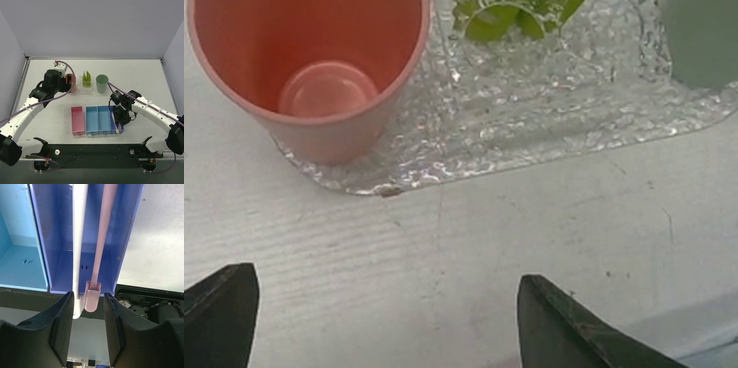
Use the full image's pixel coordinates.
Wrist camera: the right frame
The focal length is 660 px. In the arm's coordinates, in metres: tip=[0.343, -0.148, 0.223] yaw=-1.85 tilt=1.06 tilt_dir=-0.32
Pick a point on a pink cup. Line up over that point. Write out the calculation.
Pink cup: at (312, 27)
Where the gripper would land: (372, 306)
Gap right in the image ~ -0.034 m
Gap up in the image ~ 0.137 m
Image right, in the arm's axes = (cos(yaw), sin(yaw)) = (cos(-1.85), sin(-1.85)) = (-0.276, -0.961)
Image up, in the arm's axes = (-sin(yaw), cos(yaw)) = (0.961, -0.276)
Move = gap right * image right + gap up * image up = -0.034 * (-0.276, -0.961) + 0.137 * (0.961, -0.276) = (0.141, -0.005) m
New position = tip + move = (0.343, -0.148) + (0.141, -0.005) = (0.484, -0.153) m
Length of the move = sqrt(0.141**2 + (-0.005)**2) = 0.141 m
Already lined up (within 0.02 m)? 0.141 >= 0.02, so no
